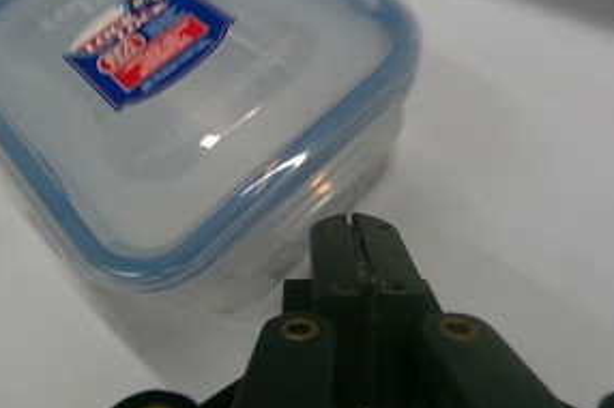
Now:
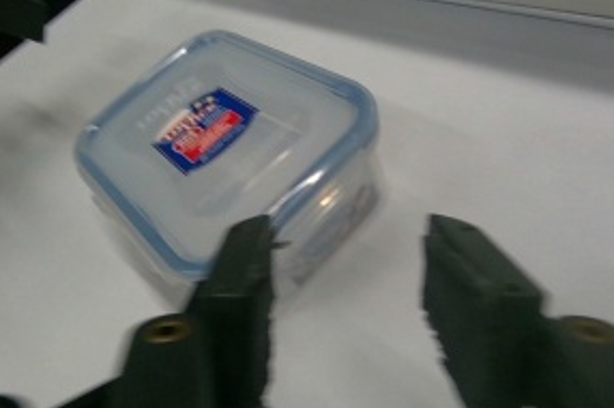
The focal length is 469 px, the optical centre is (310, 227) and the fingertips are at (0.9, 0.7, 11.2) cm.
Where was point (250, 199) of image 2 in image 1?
[222, 160]
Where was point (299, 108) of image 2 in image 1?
[298, 24]
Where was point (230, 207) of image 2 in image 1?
[189, 170]
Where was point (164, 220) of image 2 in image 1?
[76, 183]
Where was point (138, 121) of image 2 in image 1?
[43, 18]
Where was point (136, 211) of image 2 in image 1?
[35, 162]
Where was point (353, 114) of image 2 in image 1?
[383, 43]
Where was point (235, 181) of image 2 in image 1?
[196, 128]
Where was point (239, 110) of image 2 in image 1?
[203, 17]
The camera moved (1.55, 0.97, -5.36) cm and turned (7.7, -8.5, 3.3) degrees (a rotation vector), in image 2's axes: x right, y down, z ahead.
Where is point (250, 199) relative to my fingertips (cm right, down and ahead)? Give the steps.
Match in image 1: (222, 160)
Lens distortion: small
Without the rotation = (222, 160) rotated by (-7.7, 8.5, -3.3) degrees = (291, 227)
Shift in x = 291 − 250 = 41 px
Pixels from centre = 291 − 310 = -19 px
Depth = (focal length × move right − pixels from centre × move ahead) ÷ shift = (469 × 1.55 − (-19) × (-5.36)) ÷ 41 = (726.95 − 101.84) ÷ 41 = 625.11 ÷ 41 = 15.2 cm
Right of the camera = (x − centre x) × depth ÷ focal length = (250 − 310) × 15.2 ÷ 469 = -1.9 cm
Down from the camera = (y − centre y) × depth ÷ focal length = (199 − 227) × 15.2 ÷ 469 = -0.9 cm
Offset = (right, down, depth) − fingertips = (-1.9, -0.9, 15.2) − (0.9, 0.7, 11.2) = (-2.8, -1.6, 4.0) cm
Between the fingers? no
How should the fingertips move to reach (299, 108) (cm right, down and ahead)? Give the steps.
Match in image 1: (298, 24)
Lens distortion: small
Without the rotation = (298, 24) rotated by (-7.7, 8.5, -3.3) degrees = (357, 93)
Shift in x = 357 − 299 = 58 px
Pixels from centre = 357 − 310 = 47 px
Depth = (focal length × move right − pixels from centre × move ahead) ÷ shift = (469 × 1.55 − 47 × (-5.36)) ÷ 58 = (726.95 − (-251.92)) ÷ 58 = 978.87 ÷ 58 = 16.9 cm
Right of the camera = (x − centre x) × depth ÷ focal length = (299 − 310) × 16.9 ÷ 469 = -0.4 cm
Down from the camera = (y − centre y) × depth ÷ focal length = (108 − 227) × 16.9 ÷ 469 = -4.3 cm
Offset = (right, down, depth) − fingertips = (-0.4, -4.3, 16.9) − (0.9, 0.7, 11.2) = (-1.3, -5.0, 5.7) cm
Between the fingers? no
